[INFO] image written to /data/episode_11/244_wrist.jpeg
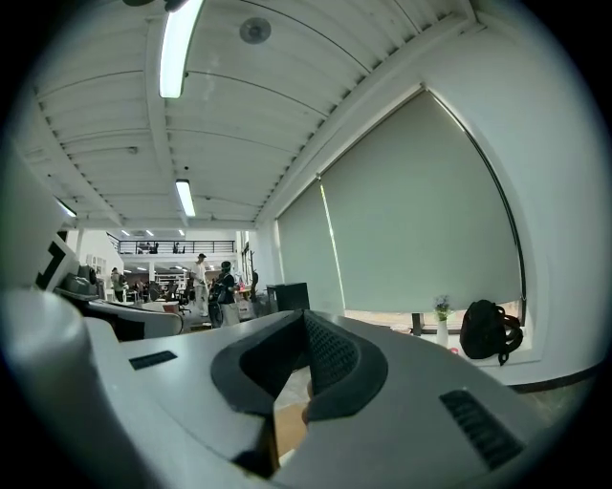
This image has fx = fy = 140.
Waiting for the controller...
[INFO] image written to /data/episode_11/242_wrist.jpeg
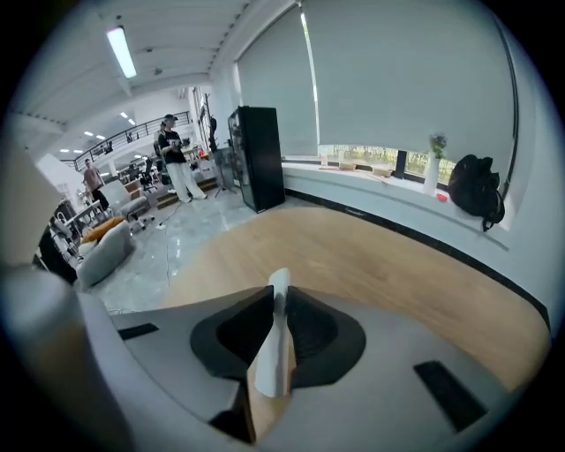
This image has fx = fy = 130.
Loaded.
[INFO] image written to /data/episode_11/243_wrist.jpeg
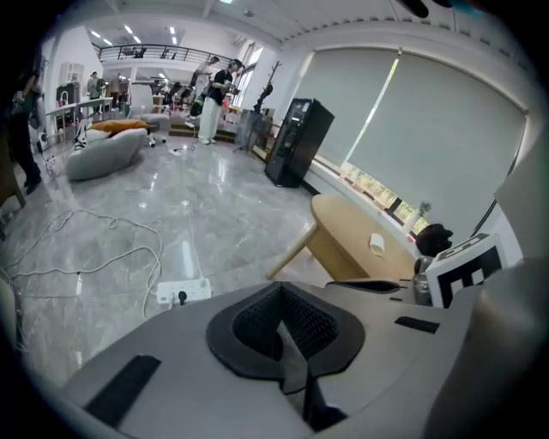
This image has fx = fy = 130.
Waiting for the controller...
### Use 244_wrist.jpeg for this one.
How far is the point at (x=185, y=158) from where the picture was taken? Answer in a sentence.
The camera is separated from the point at (x=185, y=158) by 4.9 feet.

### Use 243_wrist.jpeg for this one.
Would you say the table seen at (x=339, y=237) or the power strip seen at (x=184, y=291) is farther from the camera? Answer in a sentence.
Between the table seen at (x=339, y=237) and the power strip seen at (x=184, y=291), the object deeper in the scene is the power strip.

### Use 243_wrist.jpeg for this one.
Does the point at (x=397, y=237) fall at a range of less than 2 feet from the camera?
no

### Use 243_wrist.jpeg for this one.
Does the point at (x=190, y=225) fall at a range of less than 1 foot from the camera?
no

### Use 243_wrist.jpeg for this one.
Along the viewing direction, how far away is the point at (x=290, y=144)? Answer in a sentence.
The z-distance from the camera to the point at (x=290, y=144) is 4.3 feet.

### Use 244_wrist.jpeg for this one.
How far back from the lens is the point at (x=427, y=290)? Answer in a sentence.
The camera's distance to the point at (x=427, y=290) comes out to 3.0 feet.

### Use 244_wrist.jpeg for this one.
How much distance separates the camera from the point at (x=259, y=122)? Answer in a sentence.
Seen from the camera, the point at (x=259, y=122) lies at a depth of 4.5 feet.

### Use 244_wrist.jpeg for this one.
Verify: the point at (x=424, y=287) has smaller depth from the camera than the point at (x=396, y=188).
yes

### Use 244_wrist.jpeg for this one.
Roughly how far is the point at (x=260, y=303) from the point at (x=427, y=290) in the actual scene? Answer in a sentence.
The Euclidean distance from the point at (x=260, y=303) to the point at (x=427, y=290) measures 8.1 feet.

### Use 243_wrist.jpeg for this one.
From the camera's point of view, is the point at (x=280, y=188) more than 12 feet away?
no

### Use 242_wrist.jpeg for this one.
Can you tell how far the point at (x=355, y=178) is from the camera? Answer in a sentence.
Measured from the camera, the point at (x=355, y=178) is 3.2 feet away.

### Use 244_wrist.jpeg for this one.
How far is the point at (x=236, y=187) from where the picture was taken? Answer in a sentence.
The depth of the point at (x=236, y=187) is 8.1 feet.

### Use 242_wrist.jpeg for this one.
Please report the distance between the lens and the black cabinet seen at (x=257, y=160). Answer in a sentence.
Seen from the camera, the black cabinet seen at (x=257, y=160) lies at a depth of 3.9 feet.

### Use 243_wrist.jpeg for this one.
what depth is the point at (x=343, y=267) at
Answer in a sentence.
Measured from the camera, the point at (x=343, y=267) is 1.1 feet away.

